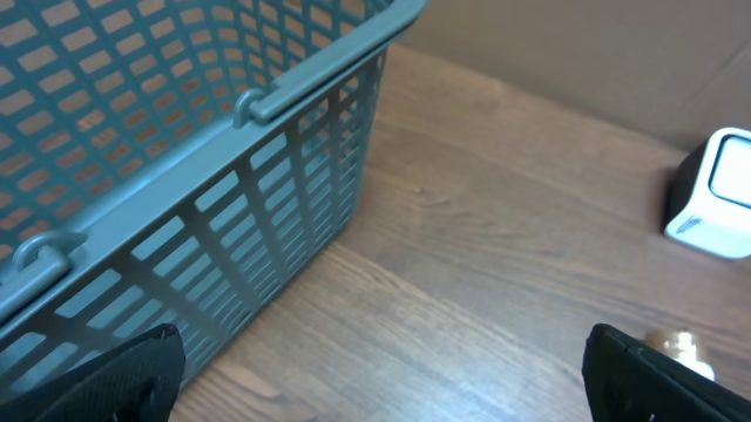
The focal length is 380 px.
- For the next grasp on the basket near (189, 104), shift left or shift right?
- Left, I think.
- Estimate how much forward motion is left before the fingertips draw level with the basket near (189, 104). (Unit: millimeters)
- About 386mm.
